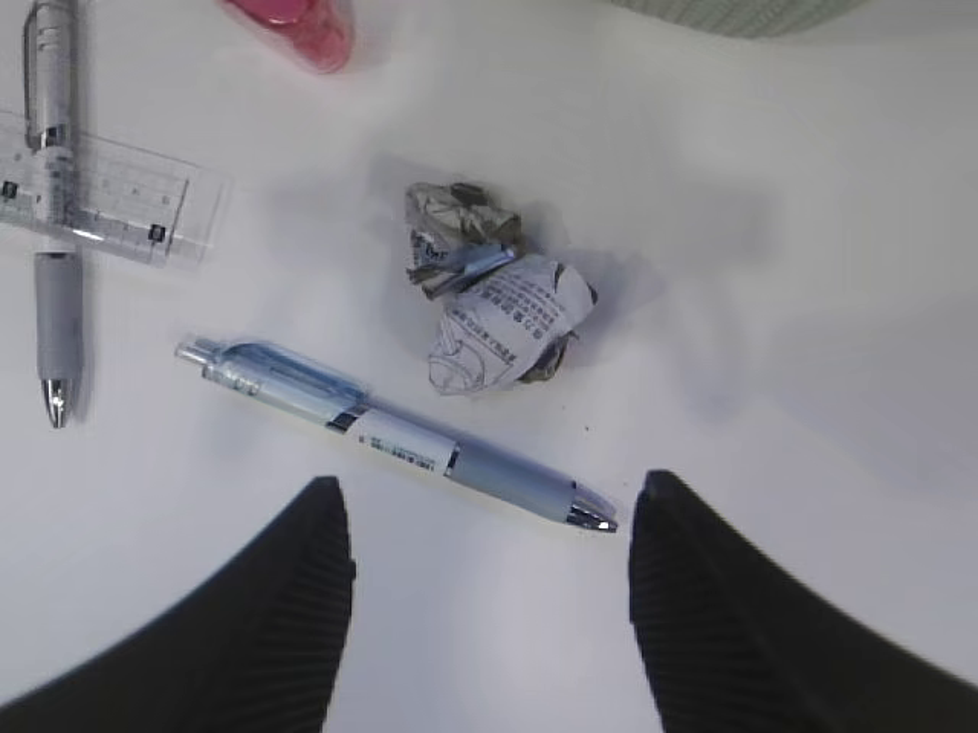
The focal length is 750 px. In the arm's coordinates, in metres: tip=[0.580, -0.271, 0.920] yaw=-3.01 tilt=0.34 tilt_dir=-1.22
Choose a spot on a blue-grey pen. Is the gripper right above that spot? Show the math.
Blue-grey pen: pixel (266, 373)
Spot straight below the gripper: (504, 392)
Gap right in the image ≈ -0.075 m
Gap up in the image ≈ 0.004 m
Image right, in the arm's axes = (cos(yaw), sin(yaw)) = (cos(-3.01), sin(-3.01)) = (-0.991, -0.131)
Image up, in the arm's axes = (-sin(yaw), cos(yaw)) = (0.131, -0.991)
Move = gap right × image right + gap up × image up = -0.075 × (-0.991, -0.131) + 0.004 × (0.131, -0.991) = (0.075, 0.006) m
Goal = tip + move = (0.580, -0.271) + (0.075, 0.006) = (0.655, -0.265) m
Distance to move = √(0.075² + 0.006²) = 0.075 m
Lined up (within 0.02 m)? 0.075 ≥ 0.02, so no
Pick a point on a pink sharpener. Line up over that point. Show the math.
Pink sharpener: pixel (314, 29)
Spot straight below the gripper: (504, 392)
Gap right in the image ≈ -0.054 m
Gap up in the image ≈ 0.105 m
Image right, in the arm's axes = (cos(yaw), sin(yaw)) = (cos(-3.01), sin(-3.01)) = (-0.991, -0.131)
Image up, in the arm's axes = (-sin(yaw), cos(yaw)) = (0.131, -0.991)
Move = gap right × image right + gap up × image up = -0.054 × (-0.991, -0.131) + 0.105 × (0.131, -0.991) = (0.067, -0.097) m
Goal = tip + move = (0.580, -0.271) + (0.067, -0.097) = (0.647, -0.368) m
Distance to move = √(0.067² + (-0.097)²) = 0.118 m
Lined up already (within 0.02 m)? 0.118 ≥ 0.02, so no
